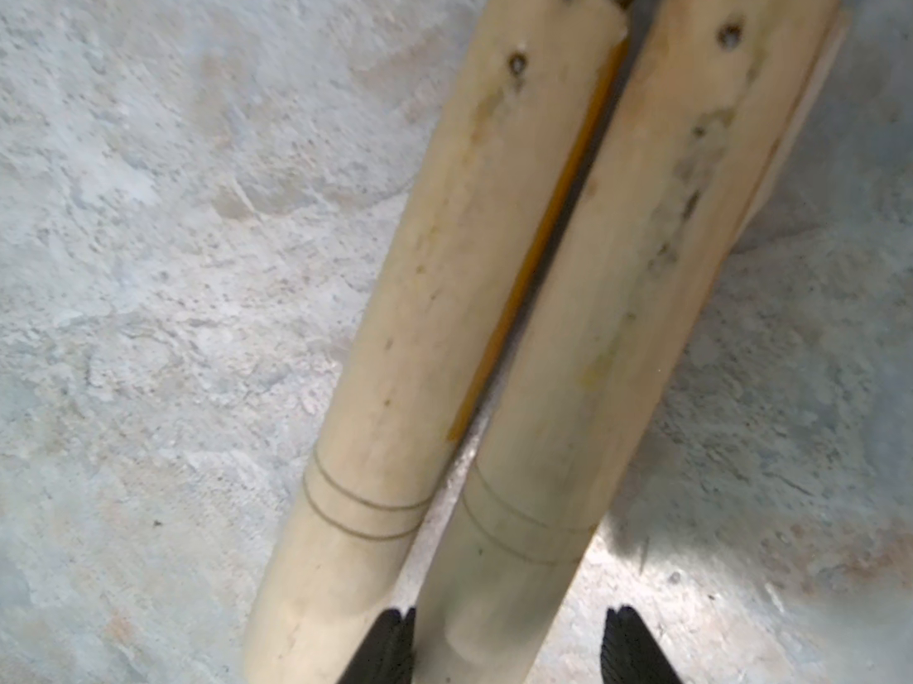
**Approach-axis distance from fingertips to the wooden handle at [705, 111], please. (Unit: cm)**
About 1.1 cm

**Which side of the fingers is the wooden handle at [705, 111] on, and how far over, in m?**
Right by 0.025 m

